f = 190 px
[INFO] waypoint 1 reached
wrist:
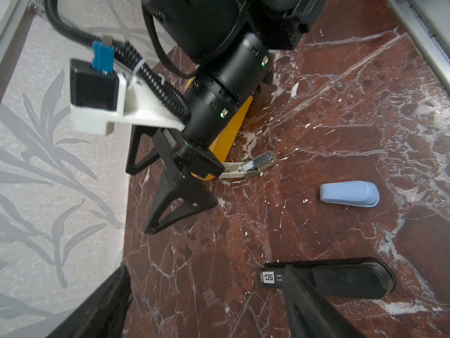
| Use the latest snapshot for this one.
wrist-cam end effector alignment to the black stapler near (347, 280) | 0.147 meters right and 0.098 meters down |
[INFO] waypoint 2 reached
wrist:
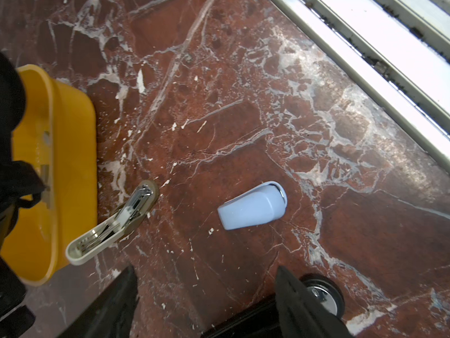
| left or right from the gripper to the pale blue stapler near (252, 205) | right |
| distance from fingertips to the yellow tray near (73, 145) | 0.226 meters |
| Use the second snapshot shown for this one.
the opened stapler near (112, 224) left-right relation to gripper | left |
